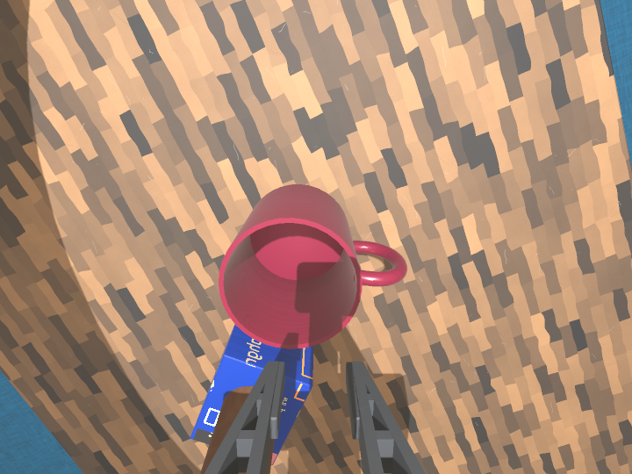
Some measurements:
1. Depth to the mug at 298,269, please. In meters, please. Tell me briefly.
The mug at 298,269 is at a depth of 0.345 m.
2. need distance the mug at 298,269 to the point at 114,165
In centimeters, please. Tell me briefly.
From the mug at 298,269 to the point at 114,165 it is 17.3 cm.
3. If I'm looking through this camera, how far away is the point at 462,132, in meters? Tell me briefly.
Measured from the camera, the point at 462,132 is 0.312 m away.
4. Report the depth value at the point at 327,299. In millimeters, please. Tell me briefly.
Looking through the camera, the point at 327,299 is about 295 mm away.
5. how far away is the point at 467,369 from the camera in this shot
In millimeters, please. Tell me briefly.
In this image, the depth of the point at 467,369 is roughly 381 mm.
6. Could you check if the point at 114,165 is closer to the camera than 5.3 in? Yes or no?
No.
